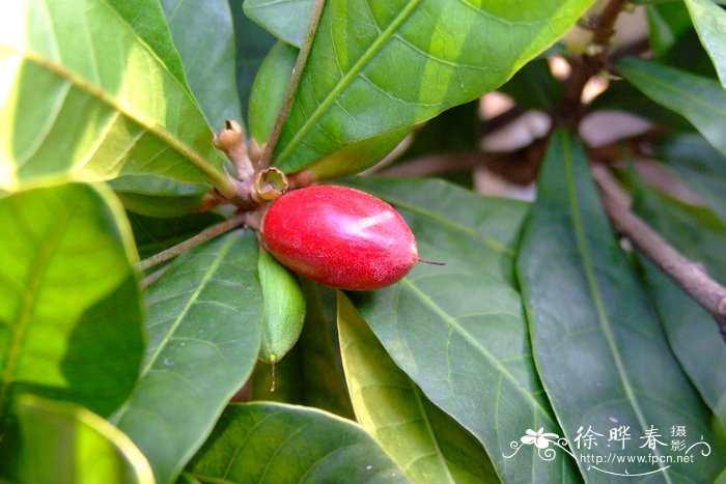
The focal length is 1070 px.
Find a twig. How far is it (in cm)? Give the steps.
Pixel: (193, 242)
Edge pixels: (137, 268), (246, 216)
Span in the image = √((246 - 137)² + (268 - 216)²) = 121 px
Real span ≈ 1.9 cm
Depth = focal length × real span / span in the image = 1070 × 1.9 / 121 = 16.8 cm
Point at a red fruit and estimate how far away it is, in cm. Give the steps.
Pixel: (339, 237)
Edge pixels: (264, 219), (416, 258)
Span in the image = √((416 - 264)² + (258 - 219)²) = 157 px
Real span ≈ 2.4 cm
Depth = focal length × real span / span in the image = 1070 × 2.4 / 157 = 16.4 cm
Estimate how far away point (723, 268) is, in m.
0.215
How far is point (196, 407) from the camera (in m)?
0.141
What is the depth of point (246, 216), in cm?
17.6
